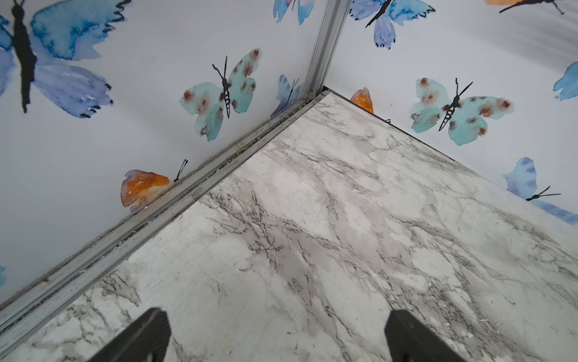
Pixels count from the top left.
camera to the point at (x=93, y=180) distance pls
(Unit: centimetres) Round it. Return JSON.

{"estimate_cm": 24}

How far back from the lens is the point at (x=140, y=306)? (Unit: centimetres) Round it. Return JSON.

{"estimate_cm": 19}

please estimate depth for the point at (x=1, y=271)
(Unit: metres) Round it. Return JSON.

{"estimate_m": 0.20}

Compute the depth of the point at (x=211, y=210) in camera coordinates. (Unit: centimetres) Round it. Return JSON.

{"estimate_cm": 26}

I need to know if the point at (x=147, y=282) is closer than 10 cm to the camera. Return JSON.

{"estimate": false}

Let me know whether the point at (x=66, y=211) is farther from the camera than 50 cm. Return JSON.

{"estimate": false}

